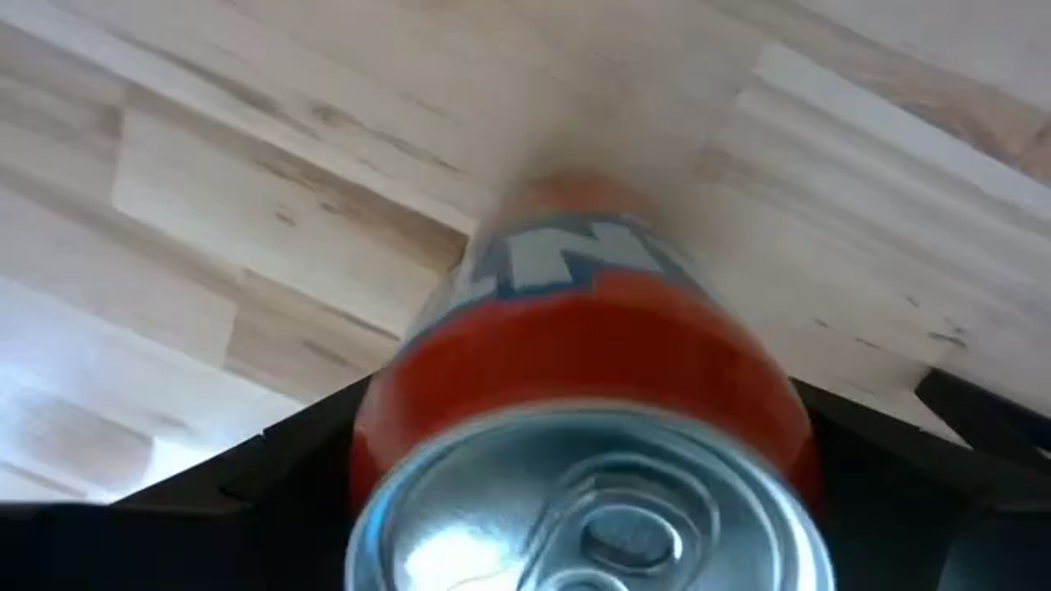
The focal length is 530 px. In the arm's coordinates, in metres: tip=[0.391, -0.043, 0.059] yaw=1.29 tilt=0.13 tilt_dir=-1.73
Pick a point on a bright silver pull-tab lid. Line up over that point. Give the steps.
Bright silver pull-tab lid: pixel (582, 499)
Going straight down, the gripper lands at: (578, 392)
Error right in the picture: about 0.003 m
Error up in the picture: about 0.009 m, ignoring height (the point only appears below the landing spot because of the viewpoint)
Picture right, in the arm's axes = (cos(yaw), sin(yaw)) = (cos(1.29), sin(1.29)) = (0.277, 0.961)
Picture up, in the arm's axes = (-sin(yaw), cos(yaw)) = (-0.961, 0.277)
Move = error right * picture right + error up * picture up = 0.003 * (0.277, 0.961) + 0.009 * (-0.961, 0.277) = (-0.008, 0.005) m
Goal = tip + move = (0.391, -0.043) + (-0.008, 0.005) = (0.383, -0.038) m
Length of the move = sqrt((-0.008)^2 + 0.005^2) = 0.009 m
Already lined up (within 0.02 m)? 0.009 < 0.02, so yes
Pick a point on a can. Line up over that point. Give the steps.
Can: pixel (582, 452)
Going straight down, the gripper lands at: (578, 392)
Error right in the picture: about 0.002 m
Error up in the picture: about 0.017 m, ignoring height (the point only appears below the landing spot because of the viewpoint)
Picture right, in the arm's axes = (cos(yaw), sin(yaw)) = (cos(1.29), sin(1.29)) = (0.277, 0.961)
Picture up, in the arm's axes = (-sin(yaw), cos(yaw)) = (-0.961, 0.277)
Move = error right * picture right + error up * picture up = 0.002 * (0.277, 0.961) + 0.017 * (-0.961, 0.277) = (-0.016, 0.007) m
Goal = tip + move = (0.391, -0.043) + (-0.016, 0.007) = (0.375, -0.036) m
Length of the move = sqrt((-0.016)^2 + 0.007^2) = 0.017 m
Already lined up (within 0.02 m)? 0.017 < 0.02, so yes
